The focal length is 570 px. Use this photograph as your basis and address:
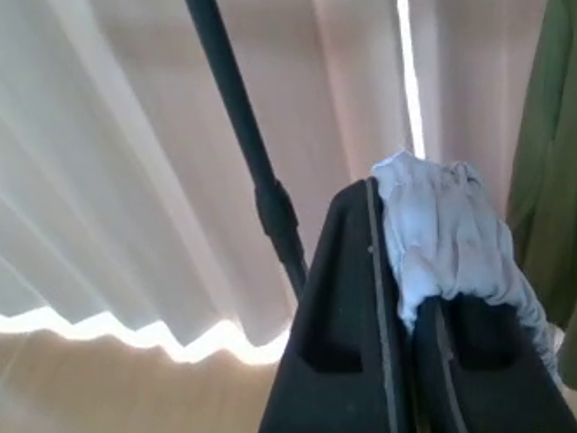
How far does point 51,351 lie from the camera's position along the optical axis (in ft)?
4.700

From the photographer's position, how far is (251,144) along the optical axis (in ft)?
1.500

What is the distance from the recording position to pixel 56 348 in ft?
4.701

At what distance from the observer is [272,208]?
508 millimetres

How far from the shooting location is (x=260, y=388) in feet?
4.001

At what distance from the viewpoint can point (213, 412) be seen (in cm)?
121.3

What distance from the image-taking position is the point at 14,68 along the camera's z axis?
2.444 feet
